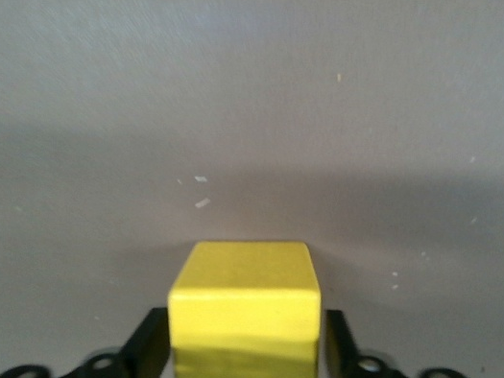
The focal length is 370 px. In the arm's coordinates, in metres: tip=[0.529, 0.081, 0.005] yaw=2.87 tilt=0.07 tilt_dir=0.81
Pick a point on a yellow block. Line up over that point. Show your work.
Yellow block: at (244, 336)
Where the gripper would land: (249, 327)
Offset right in the image ~ 0.002 m
Offset up in the image ~ 0.020 m (measured parallel to the ground, though from here the point appears below the landing spot)
Image right, in the arm's axes = (cos(yaw), sin(yaw)) = (cos(2.87), sin(2.87)) = (-0.963, 0.268)
Image up, in the arm's axes = (-sin(yaw), cos(yaw)) = (-0.268, -0.963)
Move = offset right * image right + offset up * image up = 0.002 * (-0.963, 0.268) + 0.020 * (-0.268, -0.963) = (-0.007, -0.019) m
Target = tip + move = (0.529, 0.081) + (-0.007, -0.019) = (0.522, 0.062) m
Distance to move = sqrt((-0.007)**2 + (-0.019)**2) = 0.02025 m
Lined up to begin with (within 0.02 m)? 0.02025 >= 0.02, so no
